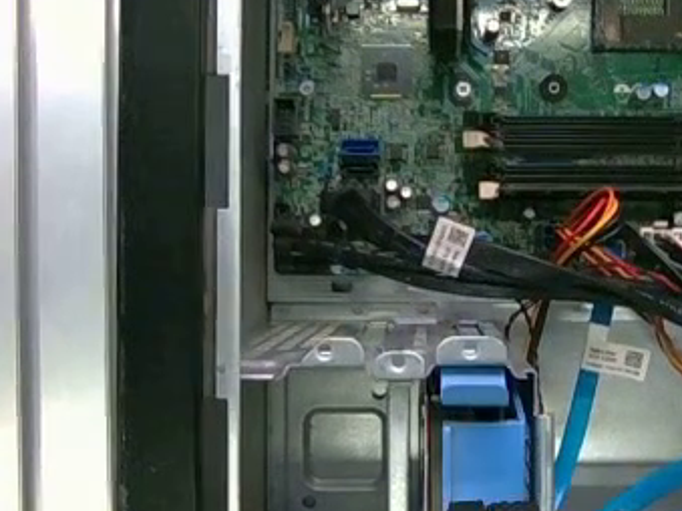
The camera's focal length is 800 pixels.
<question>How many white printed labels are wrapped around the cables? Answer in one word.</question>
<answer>Two</answer>
<question>If I'm looking through this camera, how far away is the surface at (157,254)? I need it in inches. Just the number.</question>
<answer>7.4</answer>
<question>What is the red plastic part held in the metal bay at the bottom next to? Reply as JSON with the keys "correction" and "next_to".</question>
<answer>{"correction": "The plastic part in the metal bay is blue, not red.", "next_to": "a bare metal panel on its left and a blue cable on its right"}</answer>
<question>Give me the range from the camera to the surface at (147,463). I need it in inches. Just the number.</question>
<answer>7.4</answer>
<question>Where along the depth axis is the surface at (53,127), counting from the camera? I need it in inches. Just the number.</question>
<answer>14.7</answer>
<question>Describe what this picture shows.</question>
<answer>This is a view from above into an open computer case. A green circuit board fills the upper right, with black sleeved cables and some red, orange and yellow wires running across its lower part. Below it is a metal bay area with a blue plastic part, and metal and black panels run down the left side.</answer>
<question>the depth at the spot at (473,427)? I need it in inches. Just the number.</question>
<answer>7.8</answer>
